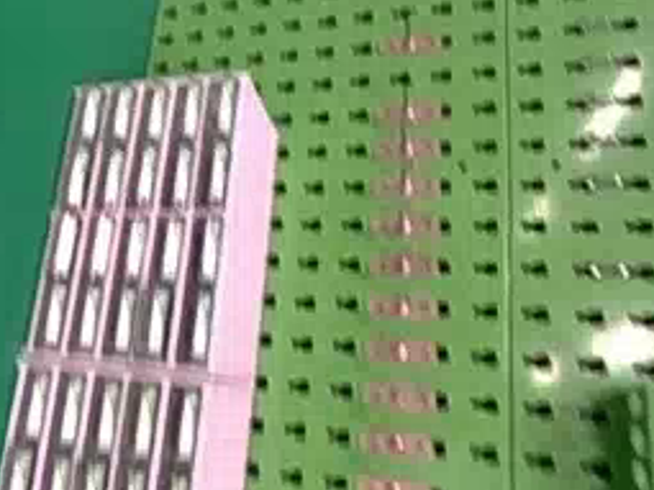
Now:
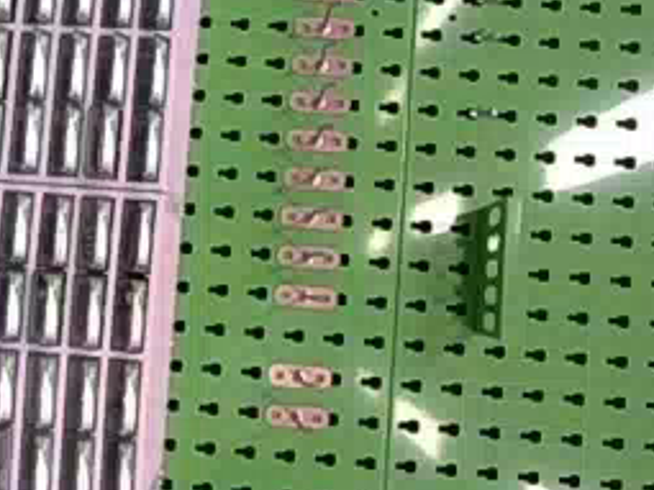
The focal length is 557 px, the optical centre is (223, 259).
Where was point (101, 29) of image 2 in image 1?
[159, 212]
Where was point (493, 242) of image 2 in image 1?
[637, 441]
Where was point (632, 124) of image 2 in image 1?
out of view
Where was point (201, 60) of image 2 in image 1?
[276, 225]
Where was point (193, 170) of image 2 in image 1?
[267, 340]
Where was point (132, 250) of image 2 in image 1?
[176, 440]
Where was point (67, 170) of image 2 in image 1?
[119, 352]
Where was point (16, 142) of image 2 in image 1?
[76, 323]
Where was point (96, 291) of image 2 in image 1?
[135, 485]
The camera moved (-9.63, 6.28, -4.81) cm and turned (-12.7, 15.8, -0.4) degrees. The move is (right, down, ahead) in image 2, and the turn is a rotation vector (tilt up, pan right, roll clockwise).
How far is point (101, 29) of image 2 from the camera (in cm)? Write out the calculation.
In image 1: (159, 212)
Lens distortion: small
With the camera's turn undone = (159, 212) rotated by (12.7, -15.8, 0.4) degrees = (-13, 72)
Disparity in x = -13 - 101 = -114 px
Pixels from centre = -13 - 223 = -236 px
Depth = (focal length * move right - pixels from centre * move ahead) / disparity = (557 * (-9.63) - (-236) * (-4.81)) / (-114) = (-5363.91 - 1135.16) / (-114) = -6499.07 / (-114) = 57.0 cm
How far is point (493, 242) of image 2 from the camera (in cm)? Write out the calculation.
In image 1: (637, 441)
Lens distortion: too large to triangulate
Depth by eye: about 65.6 cm
